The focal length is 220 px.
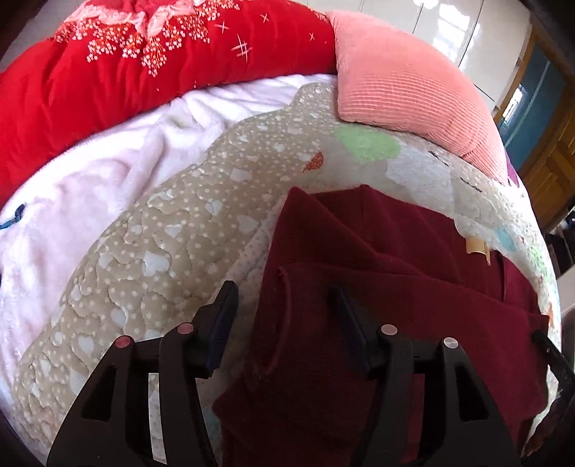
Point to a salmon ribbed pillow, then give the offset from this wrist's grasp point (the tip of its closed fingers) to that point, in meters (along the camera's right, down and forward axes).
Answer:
[402,83], offset (0.155, -0.236, 0.078)

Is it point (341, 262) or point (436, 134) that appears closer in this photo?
point (341, 262)

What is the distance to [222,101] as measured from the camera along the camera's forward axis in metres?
0.235

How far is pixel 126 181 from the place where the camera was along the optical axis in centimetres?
14.3

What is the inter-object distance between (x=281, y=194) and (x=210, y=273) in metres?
0.079

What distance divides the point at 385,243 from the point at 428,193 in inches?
5.06

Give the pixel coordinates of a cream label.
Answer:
(476, 247)

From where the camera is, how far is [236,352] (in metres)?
0.101

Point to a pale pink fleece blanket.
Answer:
(90, 187)

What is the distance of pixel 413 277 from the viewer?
111 mm

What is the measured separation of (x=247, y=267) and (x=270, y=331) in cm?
4.4

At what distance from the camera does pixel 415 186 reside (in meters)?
0.205

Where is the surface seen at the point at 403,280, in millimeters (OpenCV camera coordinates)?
(67, 26, 110)

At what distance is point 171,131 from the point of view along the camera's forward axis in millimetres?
188

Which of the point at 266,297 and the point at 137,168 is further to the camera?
the point at 137,168

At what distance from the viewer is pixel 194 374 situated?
0.198 ft

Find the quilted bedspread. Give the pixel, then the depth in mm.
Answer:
[151,251], 117 mm

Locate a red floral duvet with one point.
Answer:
(125,60)

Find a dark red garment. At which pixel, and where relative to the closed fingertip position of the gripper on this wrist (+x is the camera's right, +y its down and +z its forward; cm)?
(377, 280), offset (5.0, -1.0, -2.1)

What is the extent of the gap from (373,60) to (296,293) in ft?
1.038

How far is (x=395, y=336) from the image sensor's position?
0.216 ft

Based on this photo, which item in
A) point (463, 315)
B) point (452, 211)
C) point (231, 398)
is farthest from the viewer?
point (452, 211)

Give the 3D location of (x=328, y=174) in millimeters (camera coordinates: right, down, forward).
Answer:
(39, -55, 189)
